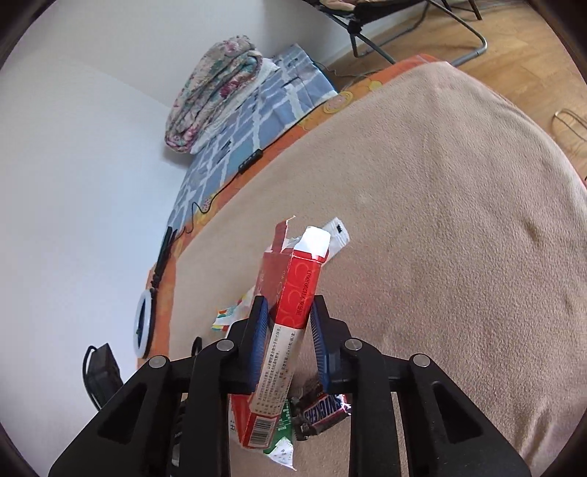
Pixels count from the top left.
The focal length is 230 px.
1. What's the camera depth reading for pixel column 450, row 118, in inches? No need to be exact. Reply in plain English.
Roughly 6 inches.
2. How far back from the lens is pixel column 437, row 93, in inches? No need to be exact. Reply in plain English.
Pixel column 437, row 93 sits about 7 inches away.
3. Find the red cardboard box and give the pixel.
column 299, row 278
